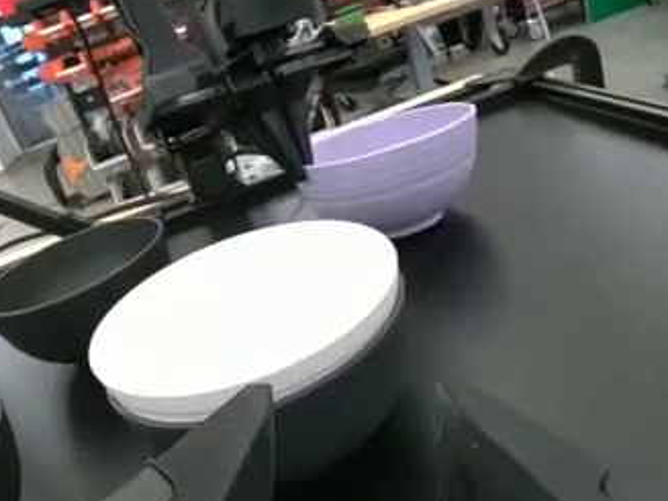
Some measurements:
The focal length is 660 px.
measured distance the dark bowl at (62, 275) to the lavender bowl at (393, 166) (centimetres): 30
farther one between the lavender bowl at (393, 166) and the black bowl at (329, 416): lavender bowl
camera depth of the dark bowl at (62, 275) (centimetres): 57
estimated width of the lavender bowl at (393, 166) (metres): 0.13
